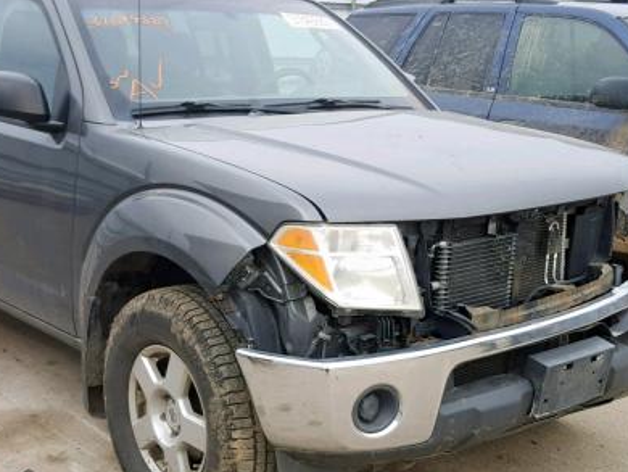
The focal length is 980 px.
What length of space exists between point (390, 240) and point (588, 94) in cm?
370

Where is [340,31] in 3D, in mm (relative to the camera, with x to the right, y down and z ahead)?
(122, -952, 4585)

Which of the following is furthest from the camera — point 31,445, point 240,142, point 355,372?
point 31,445

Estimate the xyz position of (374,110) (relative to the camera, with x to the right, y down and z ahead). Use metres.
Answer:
(0.25, -0.51, 4.03)

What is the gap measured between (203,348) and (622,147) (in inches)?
146

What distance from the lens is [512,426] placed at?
9.74 feet

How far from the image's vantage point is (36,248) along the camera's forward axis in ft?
12.3

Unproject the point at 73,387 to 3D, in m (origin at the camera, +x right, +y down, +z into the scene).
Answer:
(-1.12, 0.71, 4.52)

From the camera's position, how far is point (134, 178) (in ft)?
10.6

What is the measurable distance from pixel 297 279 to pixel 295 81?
60.3 inches

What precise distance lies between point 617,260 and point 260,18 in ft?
11.5

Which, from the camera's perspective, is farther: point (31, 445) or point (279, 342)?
point (31, 445)

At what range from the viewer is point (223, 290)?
286 cm

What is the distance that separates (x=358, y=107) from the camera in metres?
4.04

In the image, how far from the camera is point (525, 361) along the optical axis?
303cm

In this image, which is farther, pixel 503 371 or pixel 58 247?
pixel 58 247

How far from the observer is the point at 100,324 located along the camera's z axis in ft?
11.3

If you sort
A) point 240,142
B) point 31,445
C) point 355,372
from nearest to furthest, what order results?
1. point 355,372
2. point 240,142
3. point 31,445

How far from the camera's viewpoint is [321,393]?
2.65 meters

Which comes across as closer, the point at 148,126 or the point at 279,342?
the point at 279,342

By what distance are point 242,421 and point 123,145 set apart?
1061 mm

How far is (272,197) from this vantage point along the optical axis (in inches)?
109

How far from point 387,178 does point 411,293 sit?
1.16 ft
